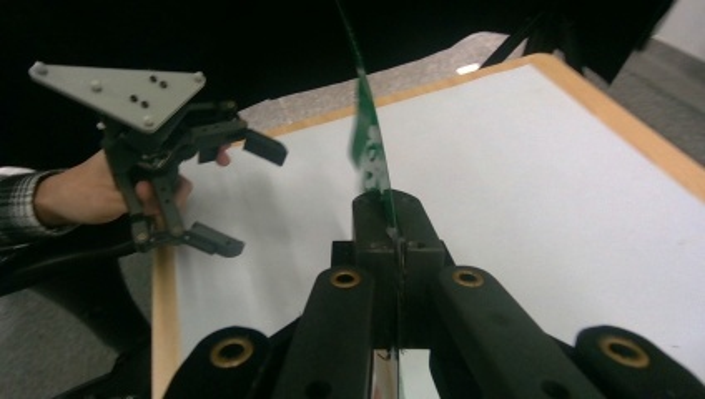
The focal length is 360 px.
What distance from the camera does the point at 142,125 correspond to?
233 mm

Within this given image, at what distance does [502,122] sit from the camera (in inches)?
17.07

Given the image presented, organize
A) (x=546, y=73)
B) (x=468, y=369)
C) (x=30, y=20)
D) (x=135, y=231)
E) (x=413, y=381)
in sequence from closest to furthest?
(x=468, y=369), (x=135, y=231), (x=413, y=381), (x=546, y=73), (x=30, y=20)

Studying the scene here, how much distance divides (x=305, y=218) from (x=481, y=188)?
0.611 ft

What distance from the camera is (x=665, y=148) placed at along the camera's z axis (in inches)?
16.11

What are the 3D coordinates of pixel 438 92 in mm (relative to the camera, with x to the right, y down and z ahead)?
(114, -141, 475)

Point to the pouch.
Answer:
[369, 150]

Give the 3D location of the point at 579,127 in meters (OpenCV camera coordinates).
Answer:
(0.265, -0.084, 0.419)

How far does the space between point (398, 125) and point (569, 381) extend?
41.5 centimetres

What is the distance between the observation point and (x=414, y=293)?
0.269 ft

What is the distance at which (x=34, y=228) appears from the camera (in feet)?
1.069

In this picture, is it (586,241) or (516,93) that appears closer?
(586,241)

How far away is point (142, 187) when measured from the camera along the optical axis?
0.264 m

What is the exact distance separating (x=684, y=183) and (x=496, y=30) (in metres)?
1.081

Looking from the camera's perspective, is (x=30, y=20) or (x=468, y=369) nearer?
(x=468, y=369)

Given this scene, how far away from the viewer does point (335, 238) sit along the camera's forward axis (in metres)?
0.356

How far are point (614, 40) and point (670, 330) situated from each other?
1.148 m

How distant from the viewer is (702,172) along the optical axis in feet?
1.272
